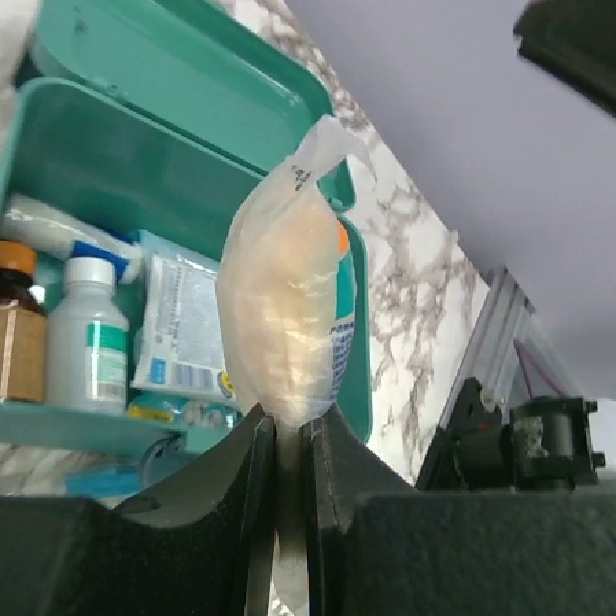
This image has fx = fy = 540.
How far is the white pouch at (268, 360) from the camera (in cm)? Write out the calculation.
Physical size ≈ 2.9 cm
Opposite edges: (224, 354), (342, 370)
Size in pixels = √((342 - 224)² + (370 - 354)²) = 119 px
Distance = focal length · physical size / size in pixels = 540 · 2.9 / 119 = 13.2 cm
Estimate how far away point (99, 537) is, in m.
0.036
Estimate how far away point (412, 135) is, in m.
0.677
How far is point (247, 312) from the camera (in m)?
0.123
